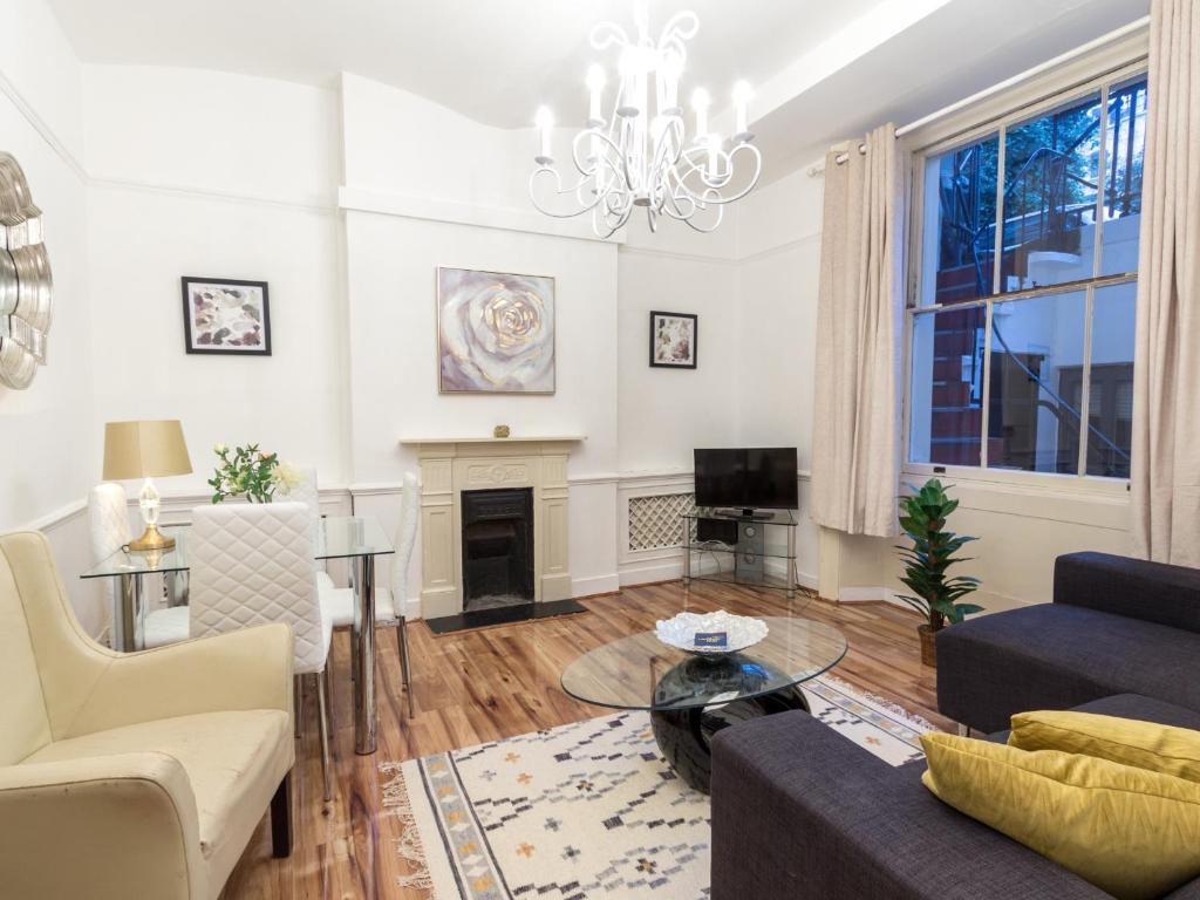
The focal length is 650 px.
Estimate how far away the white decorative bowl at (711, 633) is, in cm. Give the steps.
Endpoints: (654, 631), (769, 631)
Actual span: about 40.7 cm
Span in the image = 769 - 654 = 115 px
Depth = focal length * actual span / span in the image = 650 * 40.7 / 115 = 230.0 cm
